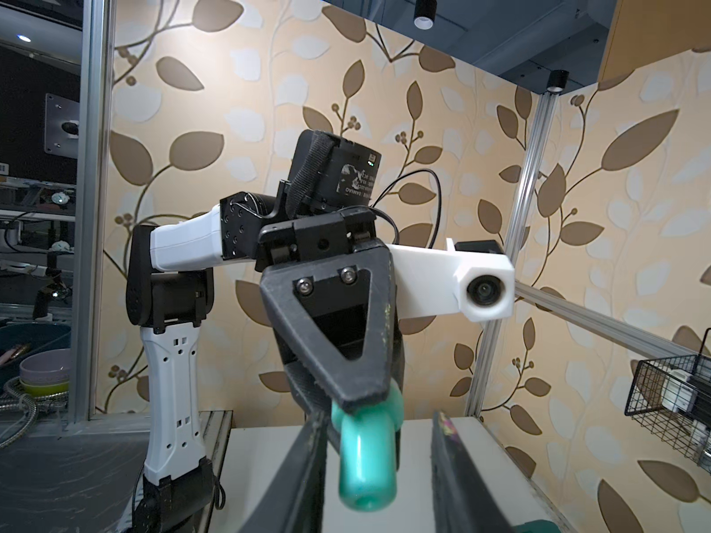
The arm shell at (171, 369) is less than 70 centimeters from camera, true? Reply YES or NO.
YES.

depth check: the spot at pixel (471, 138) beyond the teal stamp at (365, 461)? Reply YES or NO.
YES.

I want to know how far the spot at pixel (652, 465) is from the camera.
About 52.0 centimeters.

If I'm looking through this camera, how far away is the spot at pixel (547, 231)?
About 80.8 centimeters.

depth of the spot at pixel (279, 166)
About 72.9 centimeters.

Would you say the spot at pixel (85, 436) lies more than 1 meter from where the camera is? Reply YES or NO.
NO.

